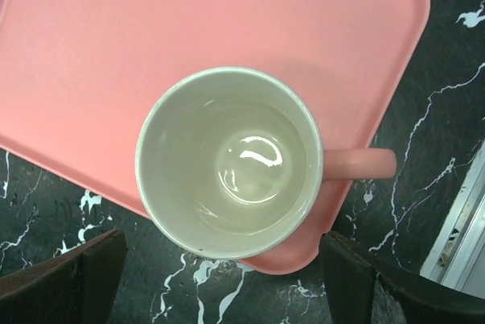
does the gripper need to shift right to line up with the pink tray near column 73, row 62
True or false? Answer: false
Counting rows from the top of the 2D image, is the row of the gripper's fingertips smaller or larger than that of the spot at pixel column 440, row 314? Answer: smaller
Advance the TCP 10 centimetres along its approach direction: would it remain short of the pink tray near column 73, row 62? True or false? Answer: true
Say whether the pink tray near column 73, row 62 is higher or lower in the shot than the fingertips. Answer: higher
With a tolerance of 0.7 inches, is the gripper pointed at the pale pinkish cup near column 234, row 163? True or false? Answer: false
